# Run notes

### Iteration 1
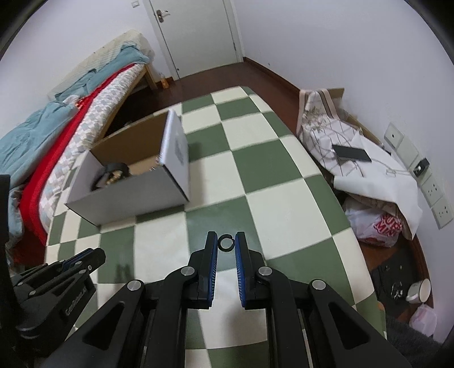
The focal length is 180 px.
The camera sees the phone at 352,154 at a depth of 18.7in.
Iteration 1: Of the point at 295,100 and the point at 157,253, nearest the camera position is the point at 157,253.

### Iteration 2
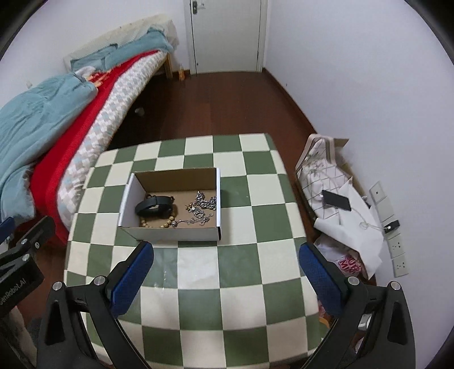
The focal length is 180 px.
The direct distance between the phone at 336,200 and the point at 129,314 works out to 30.8in.
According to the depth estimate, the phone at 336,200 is 24.8in from the camera.
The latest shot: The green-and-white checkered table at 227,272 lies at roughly 11.3in from the camera.
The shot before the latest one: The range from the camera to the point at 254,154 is 9.3in.
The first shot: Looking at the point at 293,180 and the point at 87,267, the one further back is the point at 293,180.
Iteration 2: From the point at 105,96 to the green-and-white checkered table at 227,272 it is 37.4in.
